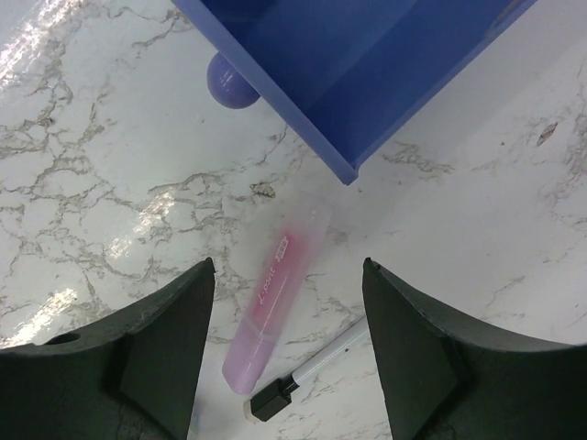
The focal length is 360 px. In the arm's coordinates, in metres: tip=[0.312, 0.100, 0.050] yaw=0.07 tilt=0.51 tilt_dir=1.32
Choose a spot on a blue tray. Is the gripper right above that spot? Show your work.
Blue tray: pixel (345, 69)
Spot straight below the gripper: (276, 238)
Gap right in the picture: about 0.032 m
Gap up in the picture: about 0.078 m
Picture right, in the arm's axes = (cos(yaw), sin(yaw)) = (cos(0.07), sin(0.07)) = (0.998, 0.070)
Picture up, in the arm's axes = (-sin(yaw), cos(yaw)) = (-0.070, 0.998)
Move = gap right * picture right + gap up * picture up = 0.032 * (0.998, 0.070) + 0.078 * (-0.070, 0.998) = (0.026, 0.080) m
Target = tip + move = (0.312, 0.100) + (0.026, 0.080) = (0.338, 0.180) m
Distance to move = sqrt(0.026^2 + 0.080^2) = 0.084 m
Lined up (within 0.02 m)? 0.084 >= 0.02, so no
